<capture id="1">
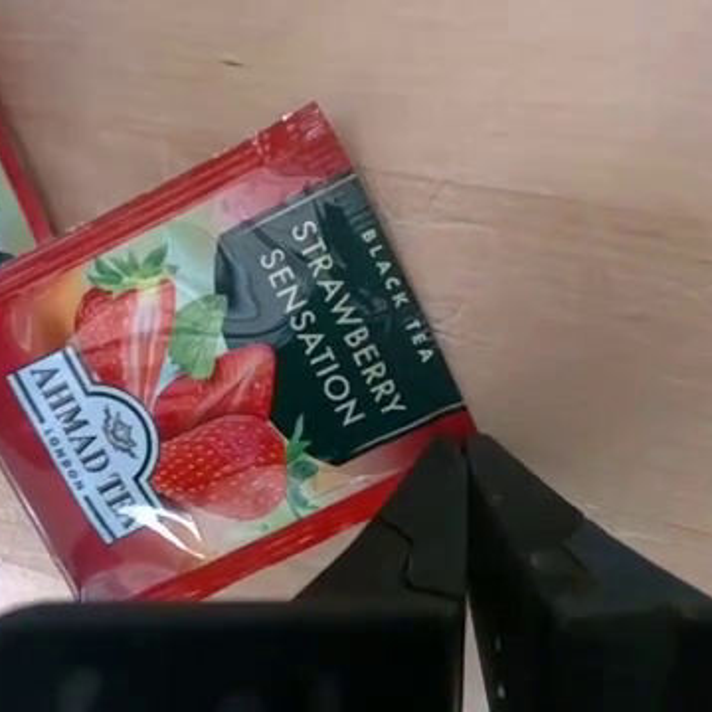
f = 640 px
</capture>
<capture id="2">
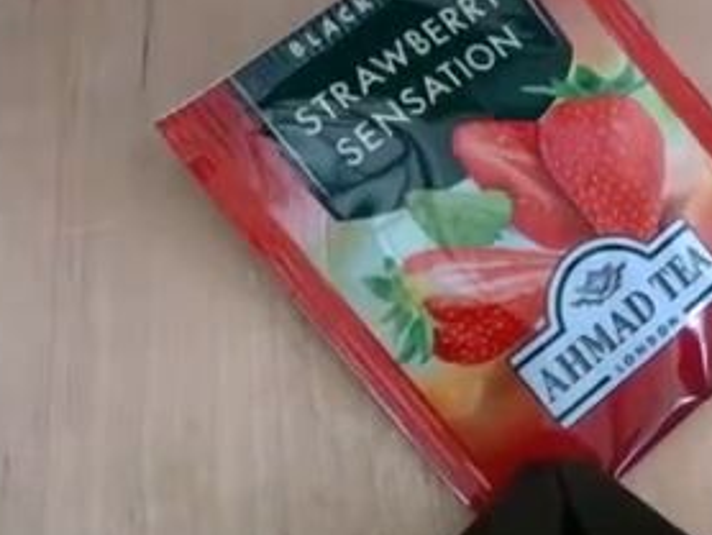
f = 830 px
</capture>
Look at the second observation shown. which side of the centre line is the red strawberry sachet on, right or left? right
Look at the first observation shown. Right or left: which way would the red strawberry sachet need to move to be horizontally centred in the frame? right
